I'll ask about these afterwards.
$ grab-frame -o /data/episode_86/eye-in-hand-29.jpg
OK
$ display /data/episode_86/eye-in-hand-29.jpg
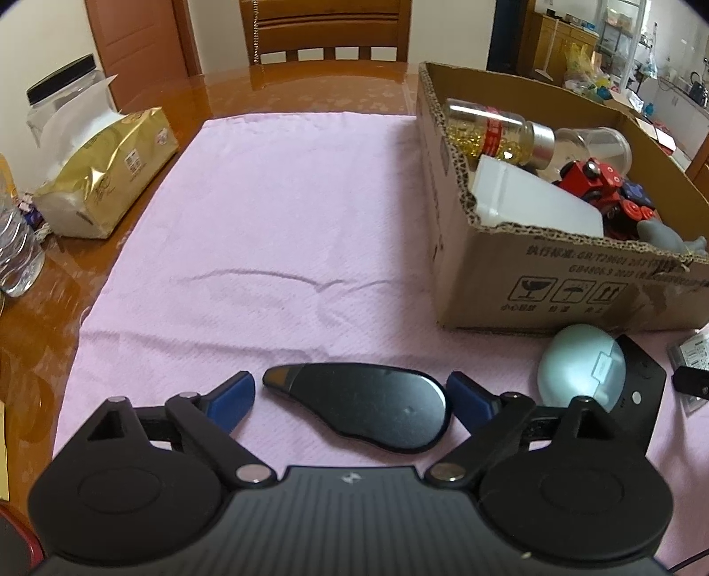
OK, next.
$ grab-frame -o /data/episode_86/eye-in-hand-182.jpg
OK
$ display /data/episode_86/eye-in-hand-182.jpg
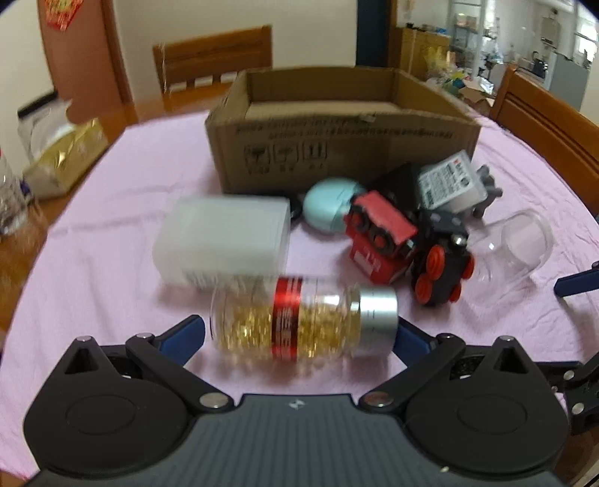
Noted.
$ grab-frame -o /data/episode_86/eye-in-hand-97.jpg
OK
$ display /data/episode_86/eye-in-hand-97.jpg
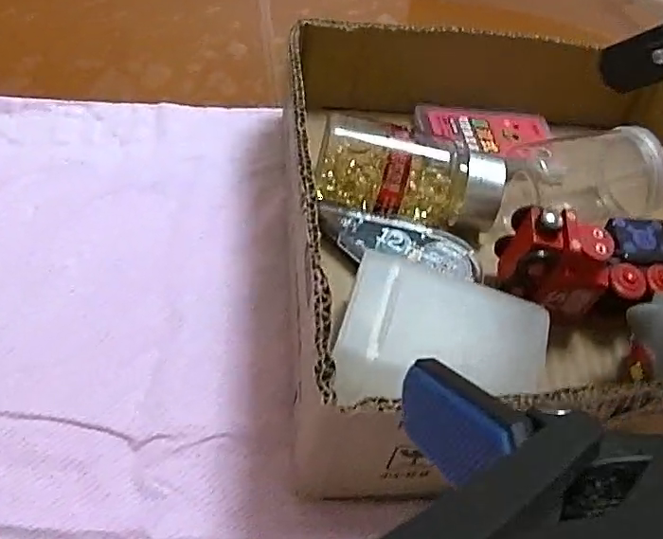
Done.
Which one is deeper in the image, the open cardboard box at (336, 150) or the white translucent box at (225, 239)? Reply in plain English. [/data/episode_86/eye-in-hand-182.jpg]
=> The open cardboard box is the more distant one.
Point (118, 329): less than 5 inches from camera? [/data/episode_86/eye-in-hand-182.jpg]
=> No
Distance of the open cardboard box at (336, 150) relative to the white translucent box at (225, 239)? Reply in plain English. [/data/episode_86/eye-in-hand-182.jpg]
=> It's about 5 inches.
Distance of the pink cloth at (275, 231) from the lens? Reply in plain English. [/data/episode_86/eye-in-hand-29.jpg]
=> I'd estimate 8 inches.
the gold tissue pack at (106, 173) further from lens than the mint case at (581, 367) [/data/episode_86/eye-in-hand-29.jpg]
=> Yes
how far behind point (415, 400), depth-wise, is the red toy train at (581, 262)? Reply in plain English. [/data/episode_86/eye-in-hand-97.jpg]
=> The gap is 6 inches.
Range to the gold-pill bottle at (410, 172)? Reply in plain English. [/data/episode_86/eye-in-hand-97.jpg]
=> The gold-pill bottle at (410, 172) sits about 13 inches away.
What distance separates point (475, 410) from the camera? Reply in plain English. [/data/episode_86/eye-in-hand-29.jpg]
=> I'd say 4 inches.
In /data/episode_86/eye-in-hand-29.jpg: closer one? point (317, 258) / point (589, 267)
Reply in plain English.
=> Point (589, 267) is the nearer one.
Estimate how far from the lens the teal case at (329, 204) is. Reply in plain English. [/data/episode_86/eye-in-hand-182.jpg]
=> Approximately 8 inches.
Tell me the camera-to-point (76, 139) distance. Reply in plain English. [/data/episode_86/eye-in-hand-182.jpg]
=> 12 inches or so.
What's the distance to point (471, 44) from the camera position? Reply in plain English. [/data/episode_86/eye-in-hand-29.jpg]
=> Close to 56 inches.
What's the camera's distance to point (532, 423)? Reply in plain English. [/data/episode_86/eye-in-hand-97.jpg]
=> Roughly 4 inches from the viewpoint.
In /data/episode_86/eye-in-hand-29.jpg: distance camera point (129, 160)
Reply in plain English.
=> Looks like 9 inches.
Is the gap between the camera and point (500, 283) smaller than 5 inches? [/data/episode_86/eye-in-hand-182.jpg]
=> No
